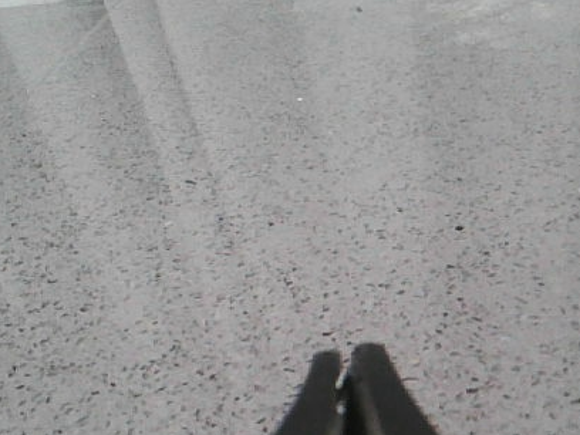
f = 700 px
**camera to point 449,341 distance pls
Answer in mm. Roughly is fine.**
210 millimetres

**What distance is point 326,336 from the camera at (mm)? Roughly is fine.**
220 millimetres

**Please determine whether point 397,330 is closer to the camera than point 367,151.**
yes

